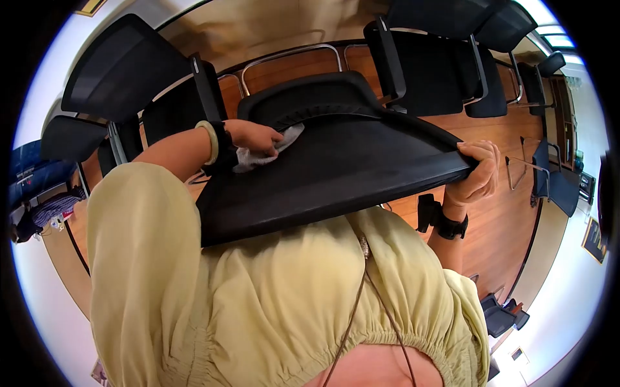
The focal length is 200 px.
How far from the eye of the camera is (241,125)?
12.06 inches

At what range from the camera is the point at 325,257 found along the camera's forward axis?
160 mm

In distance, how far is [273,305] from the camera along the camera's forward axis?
0.131 meters

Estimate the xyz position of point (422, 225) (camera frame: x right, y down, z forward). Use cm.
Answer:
(19.8, 4.5, 31.2)

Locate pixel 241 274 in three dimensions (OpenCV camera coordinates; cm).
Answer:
(-5.8, 6.2, 15.1)

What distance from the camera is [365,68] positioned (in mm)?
1029

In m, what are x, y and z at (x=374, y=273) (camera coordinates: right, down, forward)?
(0.064, 0.074, 0.184)

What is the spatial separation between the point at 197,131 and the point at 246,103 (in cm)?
41.7

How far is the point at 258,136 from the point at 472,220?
2193mm

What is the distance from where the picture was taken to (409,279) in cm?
16.4

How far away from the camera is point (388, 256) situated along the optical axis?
0.189m

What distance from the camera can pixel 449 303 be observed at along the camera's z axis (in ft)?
0.496

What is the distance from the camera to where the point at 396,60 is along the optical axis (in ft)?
1.689

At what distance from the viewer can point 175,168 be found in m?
0.222
